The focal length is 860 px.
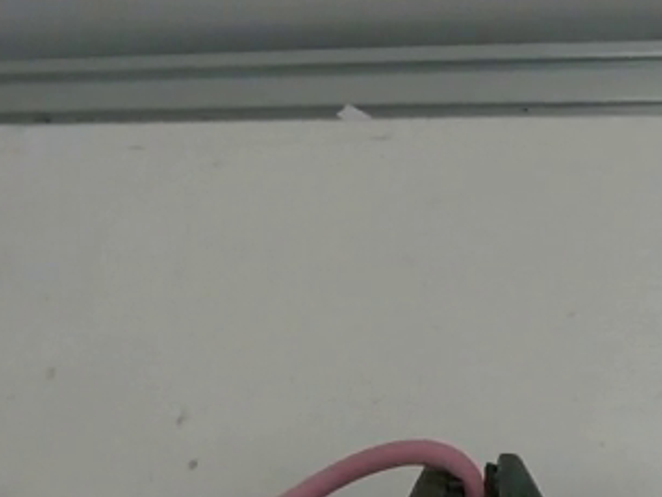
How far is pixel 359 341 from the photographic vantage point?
465 mm

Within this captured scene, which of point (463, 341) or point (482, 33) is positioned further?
point (482, 33)

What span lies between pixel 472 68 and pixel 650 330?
201 millimetres

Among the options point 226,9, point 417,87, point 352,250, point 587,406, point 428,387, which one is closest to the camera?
point 587,406

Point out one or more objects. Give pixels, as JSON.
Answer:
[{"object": "long thin pink cord", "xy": [411, 445]}]

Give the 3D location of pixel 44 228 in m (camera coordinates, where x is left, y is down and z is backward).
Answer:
(0.170, -0.010, -0.557)

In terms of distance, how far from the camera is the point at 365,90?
1.775ft

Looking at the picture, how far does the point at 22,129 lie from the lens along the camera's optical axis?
0.590 m

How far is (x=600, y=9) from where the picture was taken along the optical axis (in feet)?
1.633

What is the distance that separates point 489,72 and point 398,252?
0.131 metres

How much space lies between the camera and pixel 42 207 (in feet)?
1.847

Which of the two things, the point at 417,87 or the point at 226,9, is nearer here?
the point at 417,87

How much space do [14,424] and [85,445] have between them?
48 millimetres

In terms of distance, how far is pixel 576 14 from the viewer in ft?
1.659

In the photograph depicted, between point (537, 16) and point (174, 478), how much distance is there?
33.9 cm

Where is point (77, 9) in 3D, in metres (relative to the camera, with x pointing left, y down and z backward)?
(0.158, -0.150, -0.598)

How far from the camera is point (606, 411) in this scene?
409 mm

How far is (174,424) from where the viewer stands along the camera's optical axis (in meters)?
0.483
